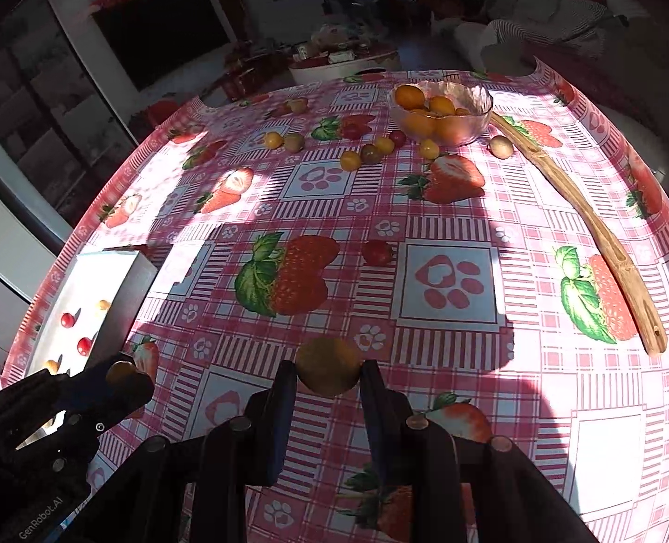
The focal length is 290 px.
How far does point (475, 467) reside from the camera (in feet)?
0.191

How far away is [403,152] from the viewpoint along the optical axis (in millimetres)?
286

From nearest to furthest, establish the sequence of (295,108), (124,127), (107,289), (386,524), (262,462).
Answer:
(262,462) < (386,524) < (107,289) < (295,108) < (124,127)

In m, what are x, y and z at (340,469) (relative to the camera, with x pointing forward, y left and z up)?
(0.131, -0.004, -0.109)

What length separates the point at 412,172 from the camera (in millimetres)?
262

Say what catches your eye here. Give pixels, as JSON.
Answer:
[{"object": "glass bowl", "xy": [481, 115]}, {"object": "long wooden stick", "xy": [599, 231]}]

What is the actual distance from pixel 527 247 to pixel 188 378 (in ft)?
0.913

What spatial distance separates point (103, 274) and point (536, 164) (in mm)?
547

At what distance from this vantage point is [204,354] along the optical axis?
0.197 meters

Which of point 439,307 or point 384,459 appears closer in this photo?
point 384,459

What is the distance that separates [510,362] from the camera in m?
0.142

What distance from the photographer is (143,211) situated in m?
0.381

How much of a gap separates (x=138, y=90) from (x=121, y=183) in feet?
7.664

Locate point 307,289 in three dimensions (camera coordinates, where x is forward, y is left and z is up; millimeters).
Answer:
(210, 20, -13)

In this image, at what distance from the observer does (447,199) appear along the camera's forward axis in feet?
0.752

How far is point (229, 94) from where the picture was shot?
2.579 metres

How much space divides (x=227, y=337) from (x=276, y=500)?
0.122 meters

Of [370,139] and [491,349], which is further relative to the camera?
[370,139]
